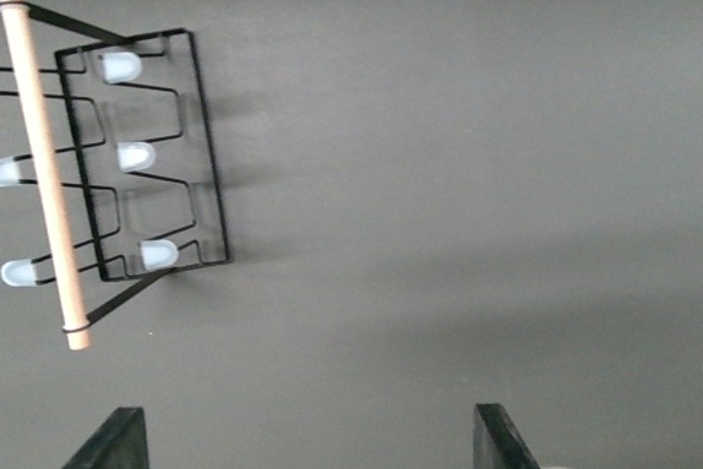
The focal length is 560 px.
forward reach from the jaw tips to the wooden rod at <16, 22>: 7.8 inches.
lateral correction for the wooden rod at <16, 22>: Left.
